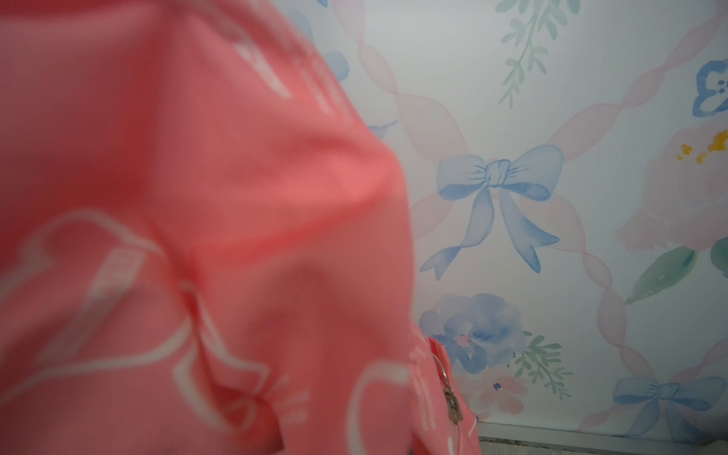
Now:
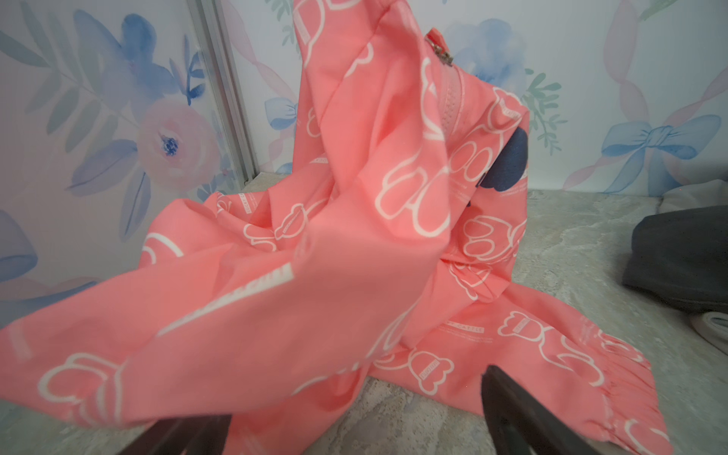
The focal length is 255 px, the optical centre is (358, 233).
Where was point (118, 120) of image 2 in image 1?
out of view
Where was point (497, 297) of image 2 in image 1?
out of view
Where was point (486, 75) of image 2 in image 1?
[484, 333]
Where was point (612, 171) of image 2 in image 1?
[629, 416]
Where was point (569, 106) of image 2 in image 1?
[572, 362]
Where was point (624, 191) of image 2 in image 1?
[645, 435]
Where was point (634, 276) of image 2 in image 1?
out of view
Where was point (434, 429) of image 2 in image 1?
out of view
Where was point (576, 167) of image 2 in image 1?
[589, 411]
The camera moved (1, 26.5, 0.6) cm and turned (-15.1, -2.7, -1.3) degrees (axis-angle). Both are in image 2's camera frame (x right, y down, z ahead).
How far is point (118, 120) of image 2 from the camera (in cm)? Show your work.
Same point in image 1: out of view, so can't triangulate
Depth ≈ 29.0 cm
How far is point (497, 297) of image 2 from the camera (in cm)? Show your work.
Same point in image 1: out of view, so can't triangulate
Depth ≈ 23.3 cm
